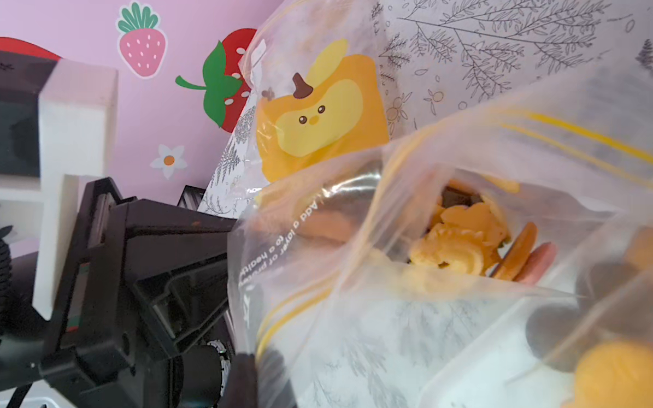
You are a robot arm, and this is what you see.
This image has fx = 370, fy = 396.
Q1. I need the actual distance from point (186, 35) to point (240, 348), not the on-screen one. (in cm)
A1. 50.4 centimeters

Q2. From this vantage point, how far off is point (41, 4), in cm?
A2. 38.6 centimeters

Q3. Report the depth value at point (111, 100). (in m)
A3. 0.106 meters

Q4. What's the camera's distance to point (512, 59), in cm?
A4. 27.2 centimeters

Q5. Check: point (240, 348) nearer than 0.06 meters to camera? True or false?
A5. false

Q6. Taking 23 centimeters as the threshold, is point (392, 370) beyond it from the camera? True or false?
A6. true

